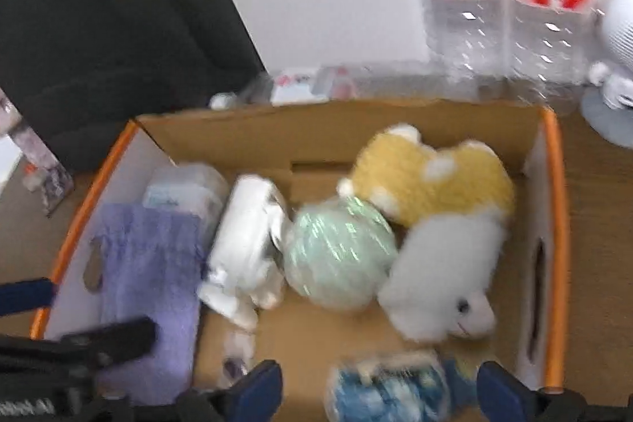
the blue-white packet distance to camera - 9 inches.
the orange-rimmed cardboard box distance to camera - 8 inches.
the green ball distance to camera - 9 inches.
